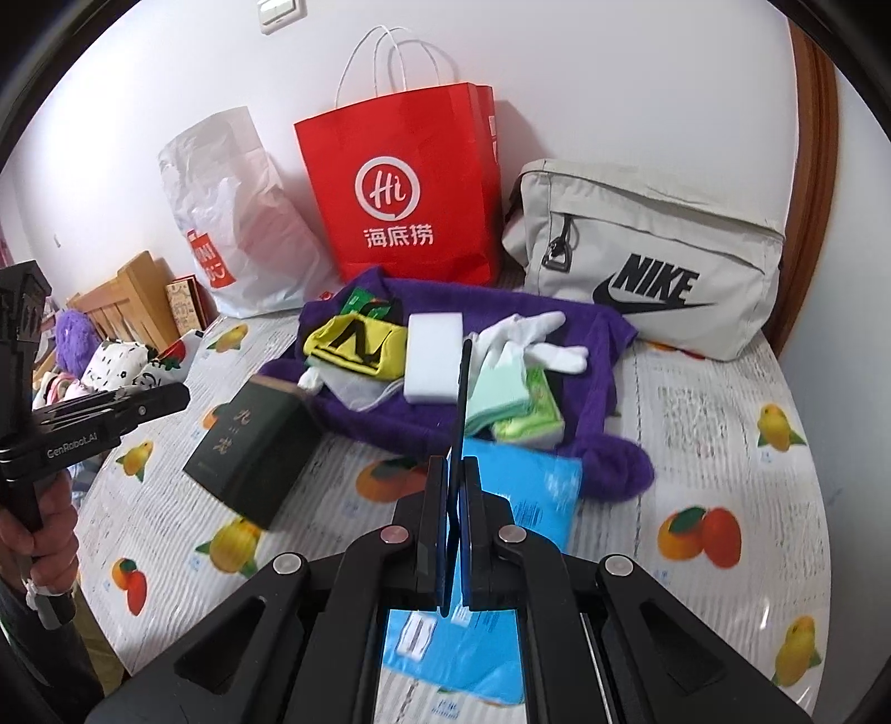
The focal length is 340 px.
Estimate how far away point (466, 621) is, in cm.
14.2
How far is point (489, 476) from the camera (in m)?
0.202
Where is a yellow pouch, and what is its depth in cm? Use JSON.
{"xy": [357, 343], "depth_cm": 34.8}
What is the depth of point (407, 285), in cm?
42.3
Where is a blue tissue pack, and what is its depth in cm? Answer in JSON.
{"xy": [468, 652], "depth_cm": 13.1}
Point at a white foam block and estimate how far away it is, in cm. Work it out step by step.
Position in the image: (434, 335)
Opposite edges: (430, 403), (437, 313)
Span in pixels = sqrt((437 - 430)**2 + (403 - 313)**2) = 90 px
Physical span ~ 8.4 cm
Distance from the camera = focal length * physical span / span in pixels = 340 * 8.4 / 90 = 31.7 cm
